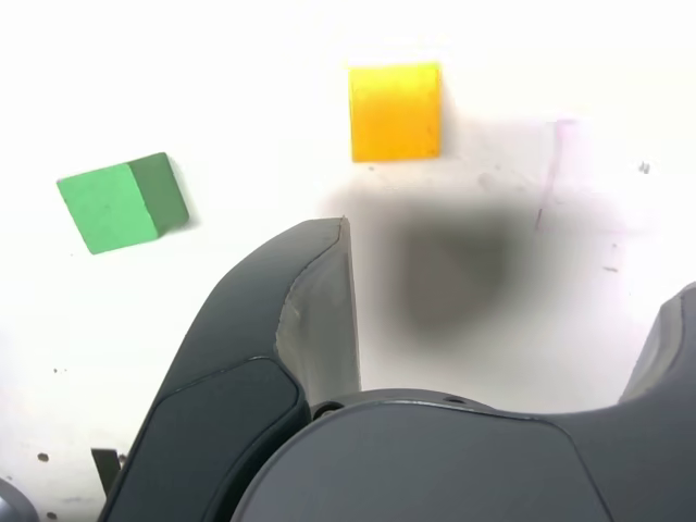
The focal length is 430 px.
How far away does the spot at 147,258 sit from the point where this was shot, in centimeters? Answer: 25.9
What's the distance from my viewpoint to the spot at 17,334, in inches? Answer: 11.2
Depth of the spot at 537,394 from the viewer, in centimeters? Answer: 28.5
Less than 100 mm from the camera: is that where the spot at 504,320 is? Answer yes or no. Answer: No.
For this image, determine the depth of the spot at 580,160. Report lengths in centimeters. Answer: 22.6
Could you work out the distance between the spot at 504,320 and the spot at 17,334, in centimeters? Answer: 32.2
